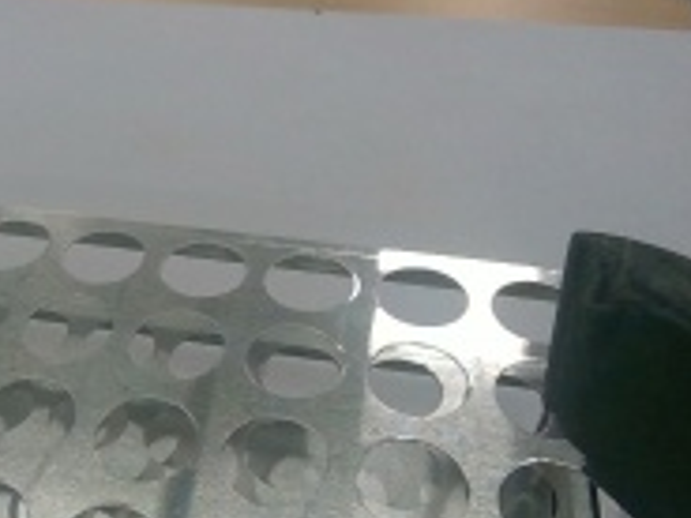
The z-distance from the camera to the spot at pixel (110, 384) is 15 cm.
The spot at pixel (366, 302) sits 18 cm from the camera.
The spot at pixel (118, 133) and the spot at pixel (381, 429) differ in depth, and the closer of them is the spot at pixel (381, 429).
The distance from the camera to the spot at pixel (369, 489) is 15 cm.
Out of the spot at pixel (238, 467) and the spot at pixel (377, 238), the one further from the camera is the spot at pixel (377, 238).
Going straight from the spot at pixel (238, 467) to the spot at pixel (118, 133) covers 24 cm.
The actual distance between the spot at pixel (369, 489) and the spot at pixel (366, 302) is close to 4 cm.
